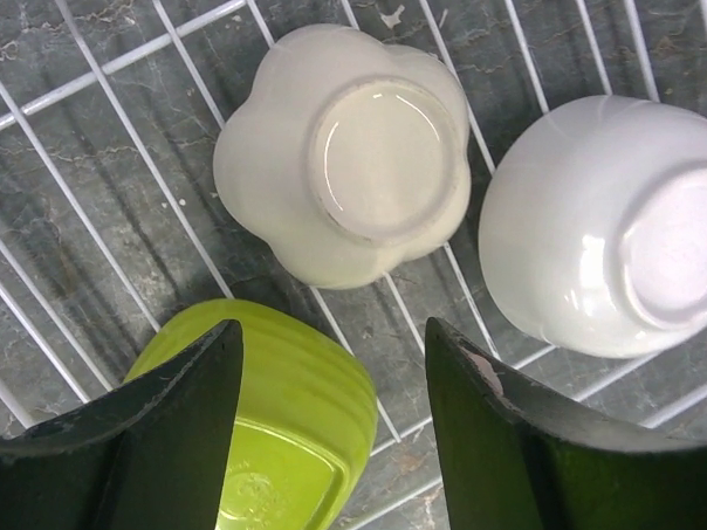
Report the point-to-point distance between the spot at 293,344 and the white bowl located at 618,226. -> 121 millimetres
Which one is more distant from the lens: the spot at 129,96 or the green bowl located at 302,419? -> The spot at 129,96
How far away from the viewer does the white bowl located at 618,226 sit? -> 173 millimetres
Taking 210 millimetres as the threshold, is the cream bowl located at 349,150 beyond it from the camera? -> No
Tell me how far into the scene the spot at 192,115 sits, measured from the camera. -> 205 millimetres
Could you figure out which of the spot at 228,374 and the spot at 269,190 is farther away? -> The spot at 269,190
